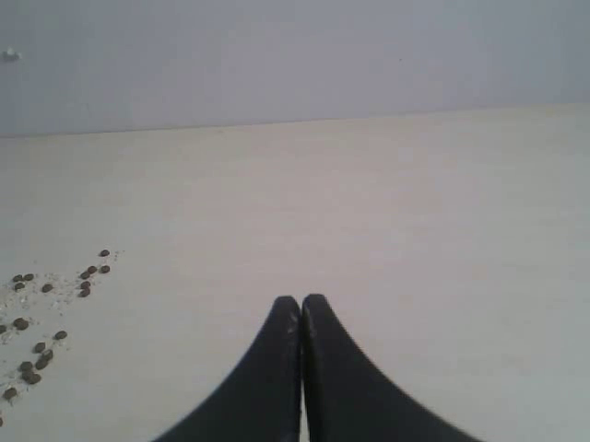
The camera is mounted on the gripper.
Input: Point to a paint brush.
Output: I don't see a paint brush.
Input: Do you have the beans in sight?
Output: Yes.
